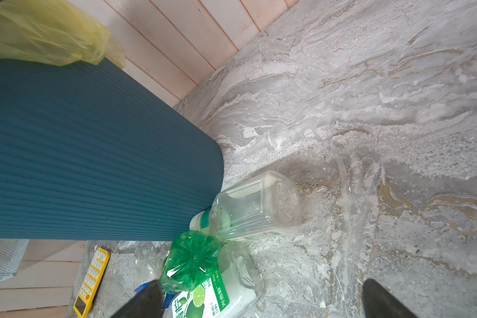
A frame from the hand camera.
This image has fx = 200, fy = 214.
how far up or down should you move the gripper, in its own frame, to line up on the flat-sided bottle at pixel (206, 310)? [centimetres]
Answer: Shift 14.1 cm down.
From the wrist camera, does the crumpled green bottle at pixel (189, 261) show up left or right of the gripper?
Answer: Left for the crumpled green bottle at pixel (189, 261).
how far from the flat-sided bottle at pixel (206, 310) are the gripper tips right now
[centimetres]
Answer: Looks like 17.1 cm.
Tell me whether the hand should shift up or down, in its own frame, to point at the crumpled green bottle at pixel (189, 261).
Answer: Go down.
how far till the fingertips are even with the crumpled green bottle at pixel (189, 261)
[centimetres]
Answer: Looks like 8.7 cm.
